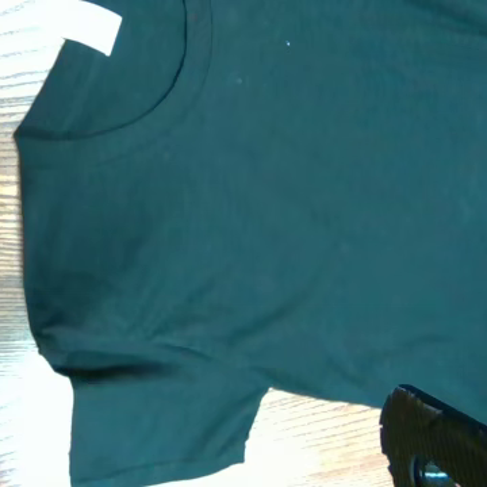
- How far do I shift left or right to line up with the white neck label located at (87, 25)? Measure in meters. Round it.
- 0.06m to the left
- Is the white neck label located at (87, 25) higher or lower than the gripper's aim point in the wrist camera, and by what distance? Measure in meters. Round it.
- 0.08m up
- To grab the shirt located at (311, 203), do I steer left or right?
- right
- If the end effector travels 0.5m straight along where it's pointed, does it stop short of the shirt located at (311, 203)?
- no
- Along the gripper's forward direction, how far do the fingertips have left to the white neck label located at (87, 25)? Measure in meters. Round it.
- roughly 0.27m
